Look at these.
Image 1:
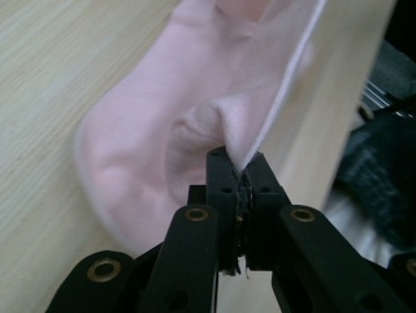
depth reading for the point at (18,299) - 115 mm
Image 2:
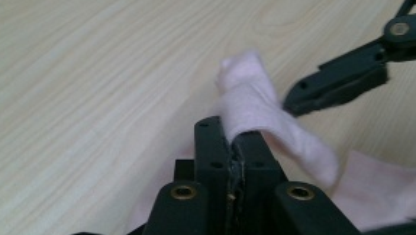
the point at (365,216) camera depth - 187 mm
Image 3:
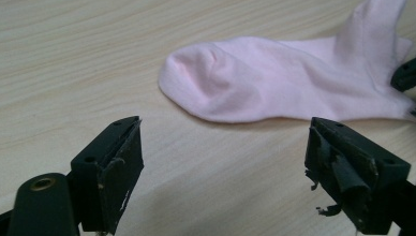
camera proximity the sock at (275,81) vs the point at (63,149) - the point at (63,149)
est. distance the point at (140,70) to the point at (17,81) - 82 mm
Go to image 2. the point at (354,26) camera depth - 284 mm
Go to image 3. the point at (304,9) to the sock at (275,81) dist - 94 mm
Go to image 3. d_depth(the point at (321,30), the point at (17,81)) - 43 mm
